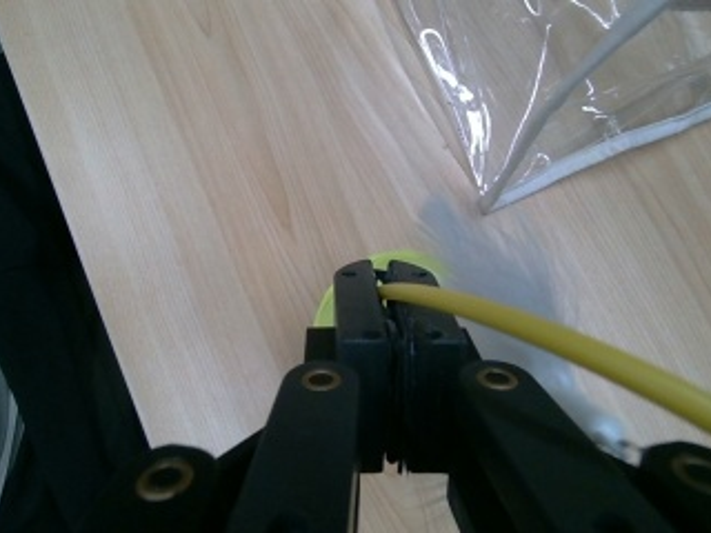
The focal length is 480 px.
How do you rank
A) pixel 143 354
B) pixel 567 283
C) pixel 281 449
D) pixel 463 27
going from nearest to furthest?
pixel 281 449, pixel 143 354, pixel 567 283, pixel 463 27

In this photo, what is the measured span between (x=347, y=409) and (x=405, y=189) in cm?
24.8

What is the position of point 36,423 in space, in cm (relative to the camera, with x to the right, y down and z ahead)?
(-19.9, 9.8, 29.3)

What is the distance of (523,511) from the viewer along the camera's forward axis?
5.5 centimetres

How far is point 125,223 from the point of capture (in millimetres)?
287

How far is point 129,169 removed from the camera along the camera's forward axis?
0.293 m

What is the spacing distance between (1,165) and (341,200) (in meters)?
0.239

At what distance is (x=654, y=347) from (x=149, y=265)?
30.8cm

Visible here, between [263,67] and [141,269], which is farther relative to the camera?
[263,67]

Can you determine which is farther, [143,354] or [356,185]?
[356,185]

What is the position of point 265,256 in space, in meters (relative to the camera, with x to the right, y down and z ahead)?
(-0.054, -0.006, 0.290)

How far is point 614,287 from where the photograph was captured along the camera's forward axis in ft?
0.991

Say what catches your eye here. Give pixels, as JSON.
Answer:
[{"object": "thin yellow stem", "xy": [583, 356]}]

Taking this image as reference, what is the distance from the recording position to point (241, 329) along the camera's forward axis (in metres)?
0.282

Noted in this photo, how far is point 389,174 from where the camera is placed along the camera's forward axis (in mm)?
305

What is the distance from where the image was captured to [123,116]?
29.8 centimetres

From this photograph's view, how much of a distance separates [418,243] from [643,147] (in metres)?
0.165

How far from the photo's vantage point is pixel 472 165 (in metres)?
0.310
